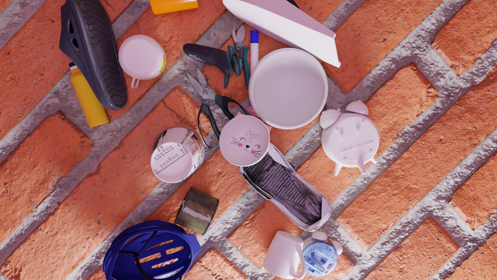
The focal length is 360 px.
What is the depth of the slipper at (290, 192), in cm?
83.2
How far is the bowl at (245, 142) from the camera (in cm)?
80.4
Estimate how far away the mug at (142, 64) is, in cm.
77.5
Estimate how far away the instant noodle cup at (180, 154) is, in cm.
78.2
